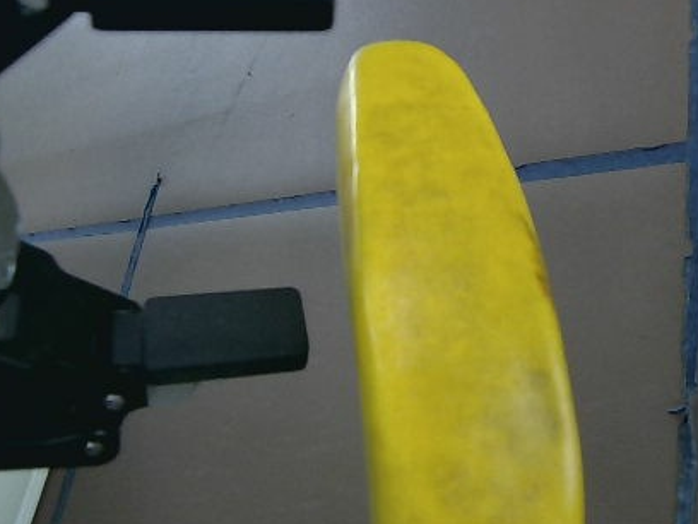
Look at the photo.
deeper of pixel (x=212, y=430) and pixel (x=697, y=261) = Pixel (x=212, y=430).
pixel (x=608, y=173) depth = 357 mm.
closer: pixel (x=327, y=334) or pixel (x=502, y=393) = Pixel (x=502, y=393).
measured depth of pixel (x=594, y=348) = 335 mm.
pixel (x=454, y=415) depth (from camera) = 116 mm.
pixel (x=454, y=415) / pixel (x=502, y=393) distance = 8 mm.
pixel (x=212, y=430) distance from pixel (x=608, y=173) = 265 mm.
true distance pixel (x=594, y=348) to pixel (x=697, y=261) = 56 mm.
